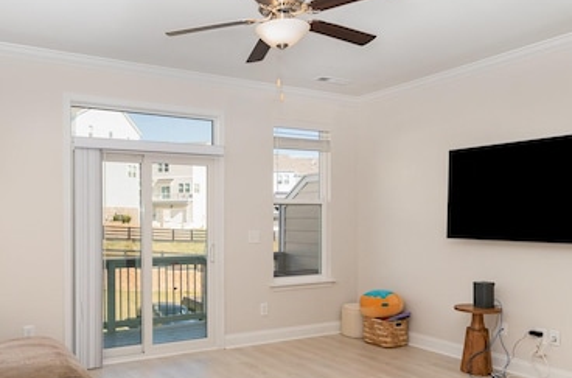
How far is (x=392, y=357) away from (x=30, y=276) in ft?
11.5

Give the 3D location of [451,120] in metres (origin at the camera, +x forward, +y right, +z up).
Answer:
(5.28, 1.58, 0.65)

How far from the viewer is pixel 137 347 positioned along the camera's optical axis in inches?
182

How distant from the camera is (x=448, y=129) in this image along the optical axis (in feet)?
17.4

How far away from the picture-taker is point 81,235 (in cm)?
422

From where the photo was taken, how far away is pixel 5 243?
3.88m

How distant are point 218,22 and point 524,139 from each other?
9.19 ft

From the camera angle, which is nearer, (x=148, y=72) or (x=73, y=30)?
(x=73, y=30)

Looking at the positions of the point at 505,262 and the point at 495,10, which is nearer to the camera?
the point at 495,10

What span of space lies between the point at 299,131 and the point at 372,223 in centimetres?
137

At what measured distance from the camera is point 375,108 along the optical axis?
6.11 metres

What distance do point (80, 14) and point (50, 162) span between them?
1.34 m

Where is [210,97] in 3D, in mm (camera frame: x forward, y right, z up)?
(5151, -792, 933)

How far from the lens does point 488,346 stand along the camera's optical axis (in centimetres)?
449

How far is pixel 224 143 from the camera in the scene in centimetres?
519

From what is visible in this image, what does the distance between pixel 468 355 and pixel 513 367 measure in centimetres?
42

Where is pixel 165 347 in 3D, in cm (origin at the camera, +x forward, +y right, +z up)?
(475, -121, -159)

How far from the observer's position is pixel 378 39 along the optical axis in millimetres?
4286

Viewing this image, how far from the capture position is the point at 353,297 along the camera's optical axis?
6.11 m

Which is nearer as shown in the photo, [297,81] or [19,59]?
[19,59]

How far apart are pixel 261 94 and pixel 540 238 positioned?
2.95 m
